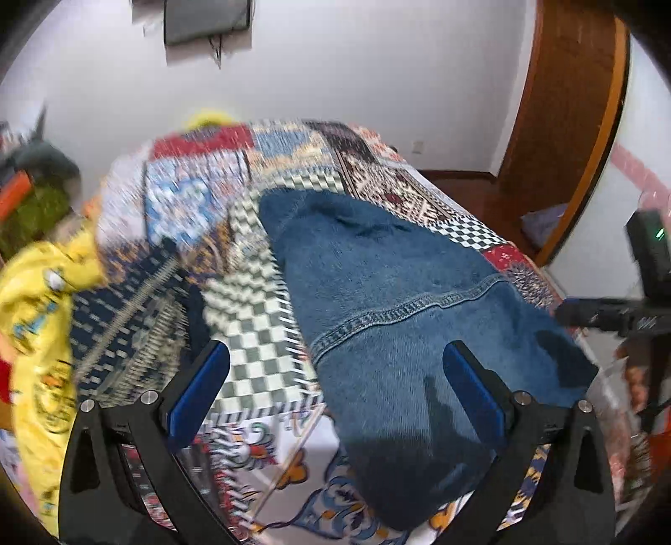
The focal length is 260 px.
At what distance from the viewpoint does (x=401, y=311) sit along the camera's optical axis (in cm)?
17.7

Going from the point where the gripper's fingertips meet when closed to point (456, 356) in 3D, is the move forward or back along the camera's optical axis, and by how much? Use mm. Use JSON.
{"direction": "back", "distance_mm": 36}

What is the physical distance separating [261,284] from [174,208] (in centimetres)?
28.2

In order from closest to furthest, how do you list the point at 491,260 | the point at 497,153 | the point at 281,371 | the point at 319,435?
the point at 319,435
the point at 281,371
the point at 491,260
the point at 497,153

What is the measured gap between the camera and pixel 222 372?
0.09m

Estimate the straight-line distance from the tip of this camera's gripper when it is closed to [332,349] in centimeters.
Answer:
3.9

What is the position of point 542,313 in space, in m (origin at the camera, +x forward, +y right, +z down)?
(0.200, 0.213, 0.045)

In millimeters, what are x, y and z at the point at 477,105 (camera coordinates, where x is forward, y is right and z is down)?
(1356, 1013, -1183)

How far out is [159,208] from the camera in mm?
376

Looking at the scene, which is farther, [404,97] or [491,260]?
[404,97]

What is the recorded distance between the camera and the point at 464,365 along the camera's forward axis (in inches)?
3.39

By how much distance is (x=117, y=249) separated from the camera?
32.4 centimetres

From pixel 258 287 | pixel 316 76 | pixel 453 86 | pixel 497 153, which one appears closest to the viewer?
pixel 258 287

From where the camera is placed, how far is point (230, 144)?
0.48 metres

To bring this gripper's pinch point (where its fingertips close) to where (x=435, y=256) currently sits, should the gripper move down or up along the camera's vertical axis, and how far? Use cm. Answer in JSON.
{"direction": "up", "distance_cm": 4.9}

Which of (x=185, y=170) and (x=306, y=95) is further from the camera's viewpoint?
(x=306, y=95)

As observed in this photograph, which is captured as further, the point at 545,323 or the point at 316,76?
the point at 316,76

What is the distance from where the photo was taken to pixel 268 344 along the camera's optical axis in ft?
0.73

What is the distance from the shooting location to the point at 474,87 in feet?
4.05

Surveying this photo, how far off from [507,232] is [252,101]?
1668 millimetres

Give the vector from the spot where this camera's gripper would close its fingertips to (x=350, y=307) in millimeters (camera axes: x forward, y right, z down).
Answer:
(52, 11, -9)

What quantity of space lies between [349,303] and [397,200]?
36.1cm

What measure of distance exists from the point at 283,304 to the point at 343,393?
121 mm

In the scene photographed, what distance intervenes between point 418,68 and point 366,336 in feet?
5.22

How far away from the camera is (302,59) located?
3.034 feet

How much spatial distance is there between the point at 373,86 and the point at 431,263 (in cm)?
134.8

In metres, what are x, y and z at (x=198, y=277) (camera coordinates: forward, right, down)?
(0.345, -0.205, 0.010)
